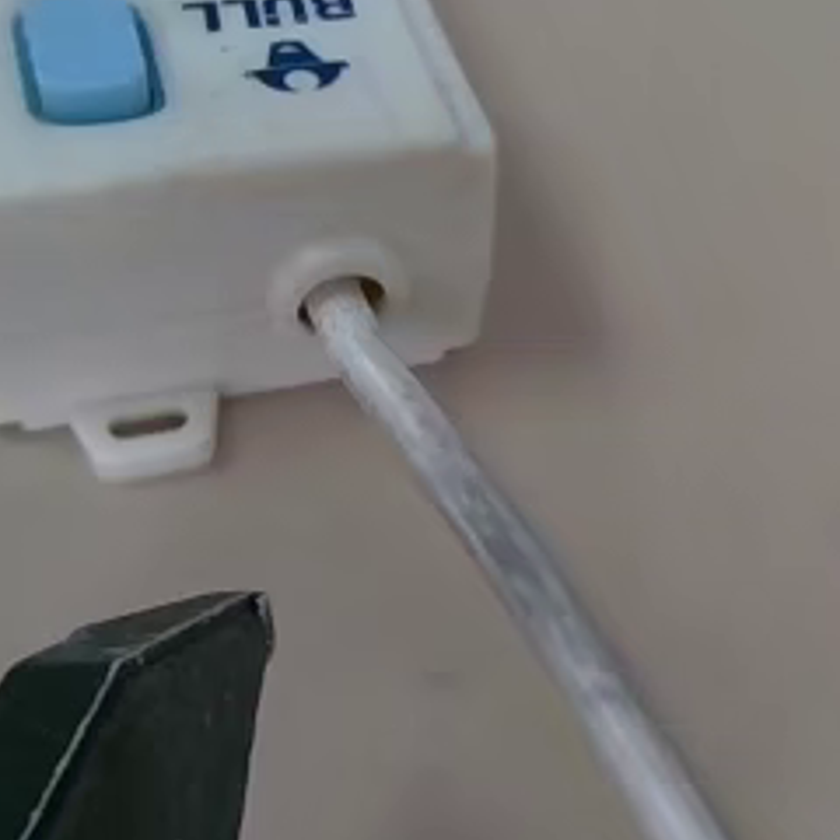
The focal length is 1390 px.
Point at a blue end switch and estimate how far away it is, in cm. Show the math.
Position in the image: (85, 47)
Endpoints: (23, 69), (146, 42)
Size in pixels = √((146 − 23)² + (69 − 42)²) = 126 px
Physical size ≈ 1.3 cm
Depth = focal length × physical size / size in pixels = 1390 × 1.3 / 126 = 14.3 cm
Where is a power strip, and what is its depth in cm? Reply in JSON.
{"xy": [194, 110], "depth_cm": 14.7}
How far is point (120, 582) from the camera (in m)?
0.152
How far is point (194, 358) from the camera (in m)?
0.158
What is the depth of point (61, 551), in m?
0.154
